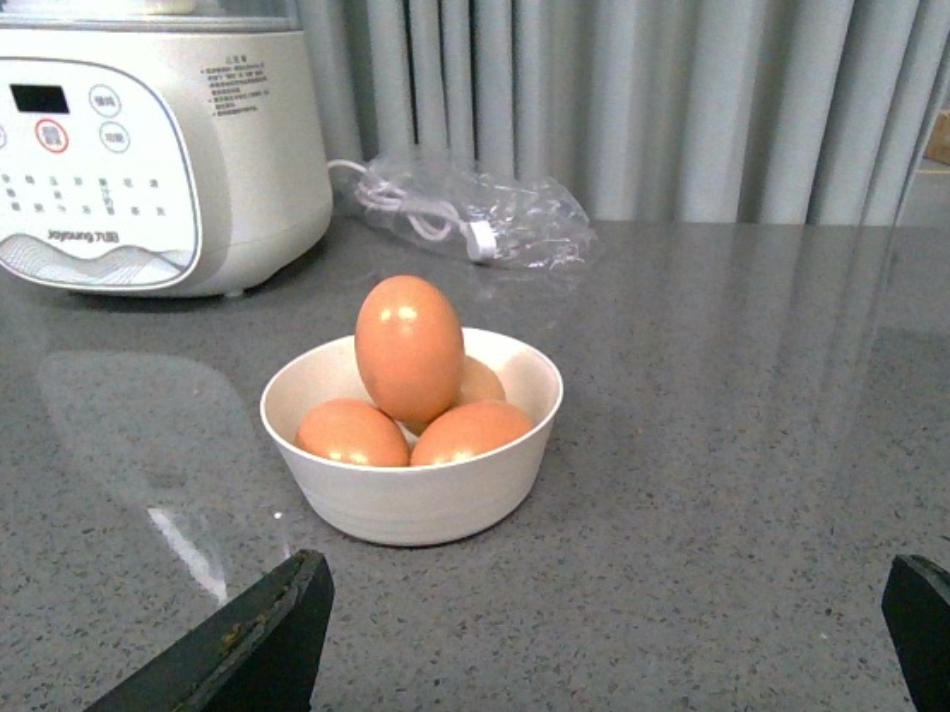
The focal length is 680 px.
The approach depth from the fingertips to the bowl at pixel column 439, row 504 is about 11.5 centimetres.
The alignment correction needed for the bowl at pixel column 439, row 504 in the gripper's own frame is 4.4 centimetres left and 7.5 centimetres down.
